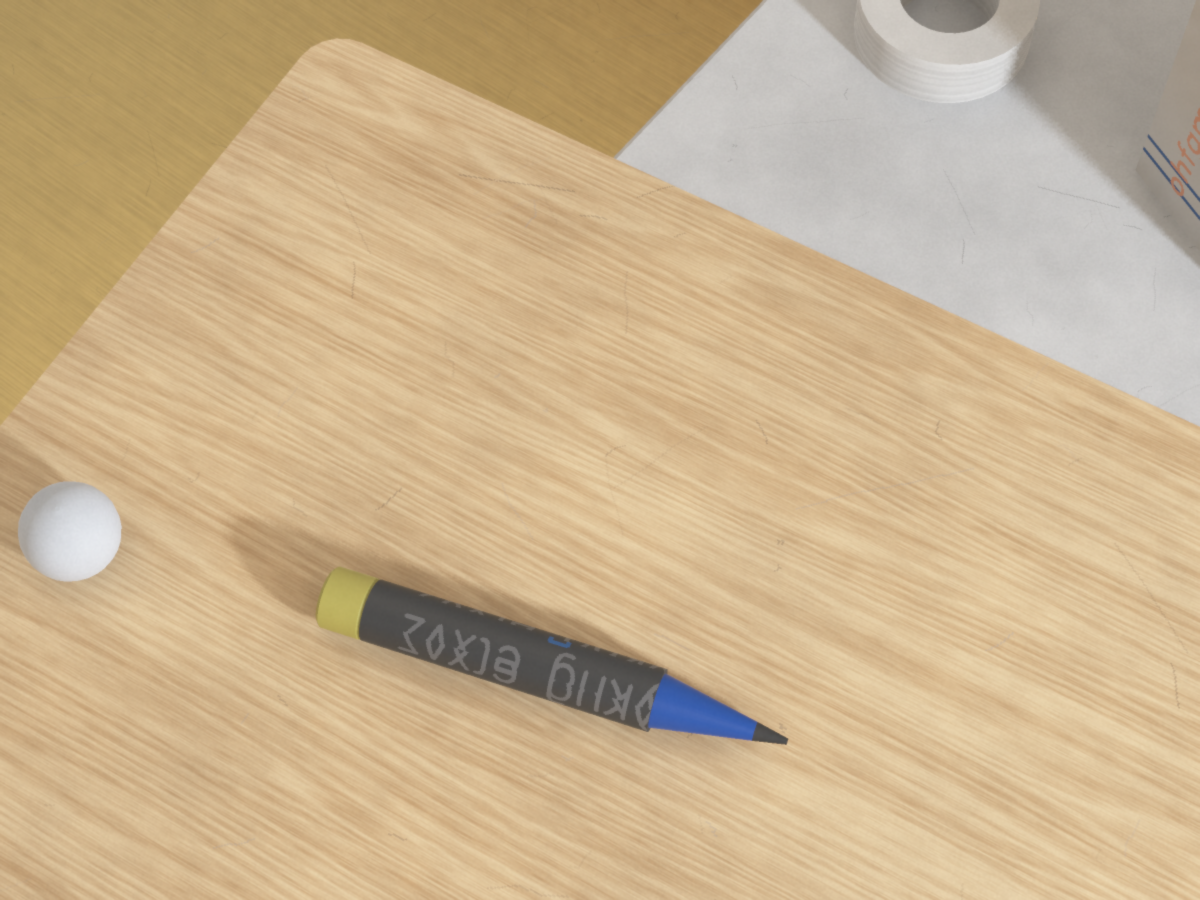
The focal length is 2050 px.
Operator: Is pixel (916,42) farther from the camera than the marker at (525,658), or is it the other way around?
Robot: pixel (916,42)
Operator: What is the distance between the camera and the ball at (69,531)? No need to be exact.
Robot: 22 in
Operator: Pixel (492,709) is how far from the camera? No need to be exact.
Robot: 22 in
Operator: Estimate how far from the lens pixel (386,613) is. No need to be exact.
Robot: 22 in
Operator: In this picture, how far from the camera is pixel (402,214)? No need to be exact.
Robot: 25 in
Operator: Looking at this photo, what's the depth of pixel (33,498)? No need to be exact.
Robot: 22 in
